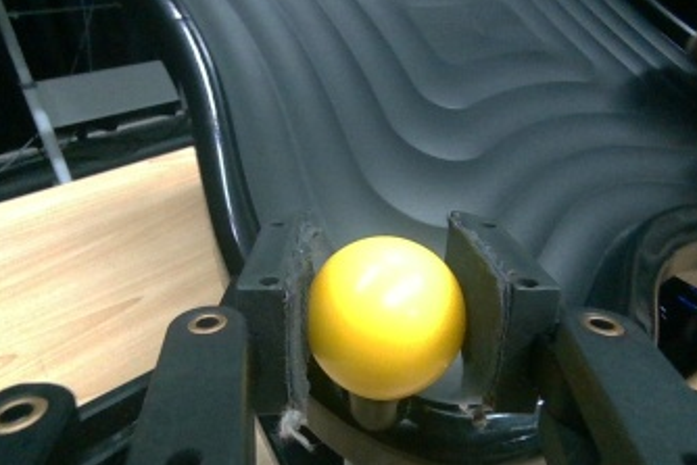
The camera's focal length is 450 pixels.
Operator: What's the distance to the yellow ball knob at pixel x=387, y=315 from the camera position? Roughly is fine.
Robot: 8 centimetres.
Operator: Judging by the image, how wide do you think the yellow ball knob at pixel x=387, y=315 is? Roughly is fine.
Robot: 3 centimetres.
